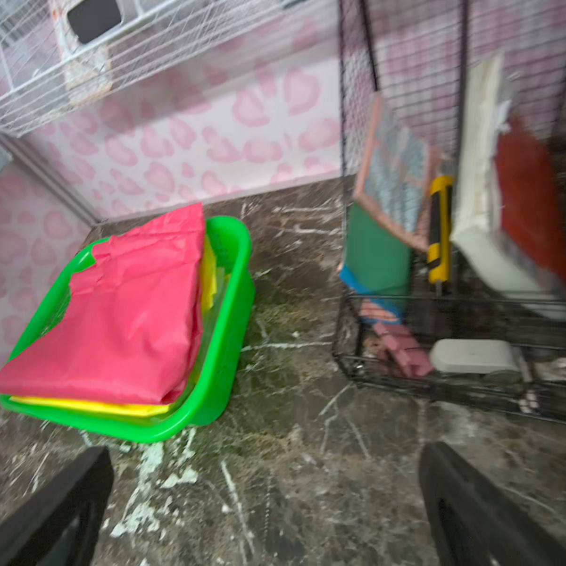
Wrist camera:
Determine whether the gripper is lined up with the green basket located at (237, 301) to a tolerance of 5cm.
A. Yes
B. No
B
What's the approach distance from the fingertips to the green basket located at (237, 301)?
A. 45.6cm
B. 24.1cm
B
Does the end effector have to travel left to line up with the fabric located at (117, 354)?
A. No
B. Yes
B
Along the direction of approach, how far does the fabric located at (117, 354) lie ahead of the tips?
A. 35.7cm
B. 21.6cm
B
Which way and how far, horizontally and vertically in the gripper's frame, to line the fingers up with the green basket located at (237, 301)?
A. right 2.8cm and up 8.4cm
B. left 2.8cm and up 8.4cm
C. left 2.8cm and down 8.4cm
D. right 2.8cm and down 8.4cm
C
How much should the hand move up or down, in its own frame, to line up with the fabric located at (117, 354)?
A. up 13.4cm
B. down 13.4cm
B
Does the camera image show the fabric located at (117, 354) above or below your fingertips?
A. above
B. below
A
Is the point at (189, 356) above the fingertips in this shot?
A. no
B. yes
B
